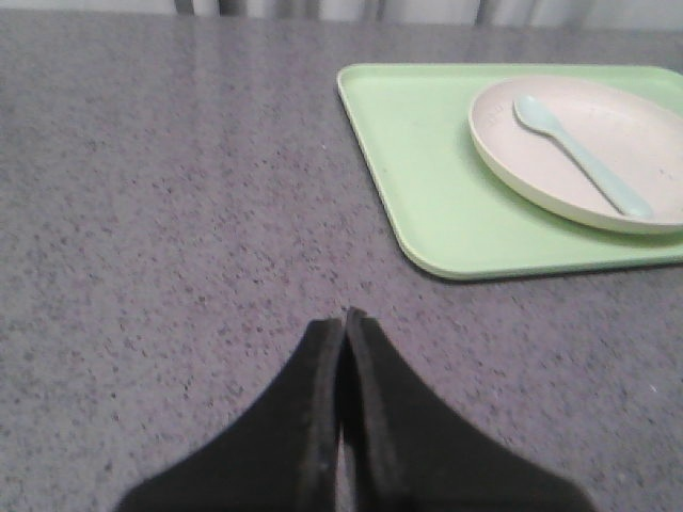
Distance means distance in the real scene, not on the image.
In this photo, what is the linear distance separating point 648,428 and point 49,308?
30.8 centimetres

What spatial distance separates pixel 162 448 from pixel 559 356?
204 mm

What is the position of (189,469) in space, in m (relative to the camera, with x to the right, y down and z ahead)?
(-0.019, 0.029, 0.064)

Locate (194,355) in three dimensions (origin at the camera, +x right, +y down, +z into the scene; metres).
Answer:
(-0.074, 0.062, 0.263)

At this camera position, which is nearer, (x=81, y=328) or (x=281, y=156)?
(x=81, y=328)

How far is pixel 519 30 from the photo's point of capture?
650mm

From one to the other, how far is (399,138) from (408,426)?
0.375 metres

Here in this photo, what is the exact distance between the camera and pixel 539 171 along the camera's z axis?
1.335 feet

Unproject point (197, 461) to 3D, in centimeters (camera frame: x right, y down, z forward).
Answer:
(-1.8, 2.9, 6.6)

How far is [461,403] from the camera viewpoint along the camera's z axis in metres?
0.258

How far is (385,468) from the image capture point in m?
0.066

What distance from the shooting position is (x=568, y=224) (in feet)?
1.205

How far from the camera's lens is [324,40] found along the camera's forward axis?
0.571 meters

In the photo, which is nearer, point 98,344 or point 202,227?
point 98,344

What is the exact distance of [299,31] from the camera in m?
0.581

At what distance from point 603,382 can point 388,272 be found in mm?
128

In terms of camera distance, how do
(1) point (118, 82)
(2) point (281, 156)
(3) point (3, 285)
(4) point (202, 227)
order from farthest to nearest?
(1) point (118, 82) > (2) point (281, 156) > (4) point (202, 227) > (3) point (3, 285)

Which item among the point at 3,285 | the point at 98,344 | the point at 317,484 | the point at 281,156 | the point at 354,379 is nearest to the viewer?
the point at 317,484

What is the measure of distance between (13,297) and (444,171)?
29.3 centimetres

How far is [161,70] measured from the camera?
0.480 m

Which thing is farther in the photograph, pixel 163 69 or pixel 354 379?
pixel 163 69

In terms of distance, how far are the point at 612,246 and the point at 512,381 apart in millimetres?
141

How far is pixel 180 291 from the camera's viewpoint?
292mm
